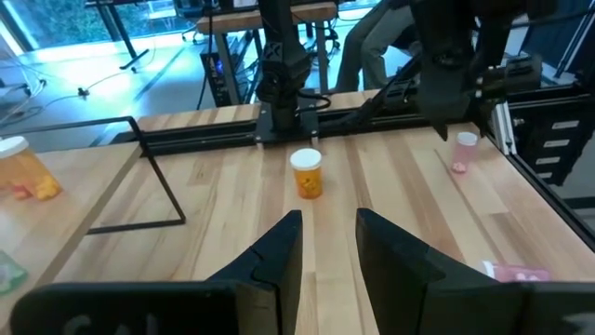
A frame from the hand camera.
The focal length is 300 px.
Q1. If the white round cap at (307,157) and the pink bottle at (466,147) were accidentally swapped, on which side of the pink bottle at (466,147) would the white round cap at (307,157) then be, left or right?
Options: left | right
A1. right

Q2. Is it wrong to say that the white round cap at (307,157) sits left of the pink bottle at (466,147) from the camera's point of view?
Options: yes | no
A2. no

